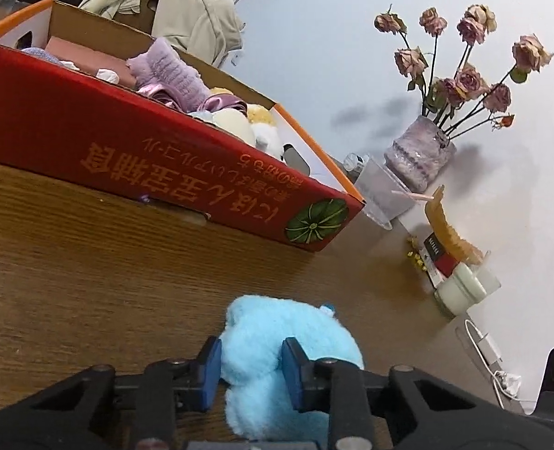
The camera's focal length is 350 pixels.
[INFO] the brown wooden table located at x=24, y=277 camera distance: 12.3 centimeters
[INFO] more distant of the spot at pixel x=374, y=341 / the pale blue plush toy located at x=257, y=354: the spot at pixel x=374, y=341
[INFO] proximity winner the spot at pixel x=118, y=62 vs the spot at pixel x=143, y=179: the spot at pixel x=143, y=179
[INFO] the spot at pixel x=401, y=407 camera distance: 7.6 centimeters
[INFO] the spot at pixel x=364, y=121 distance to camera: 104.7 centimeters
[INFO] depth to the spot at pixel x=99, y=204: 19.3 centimeters
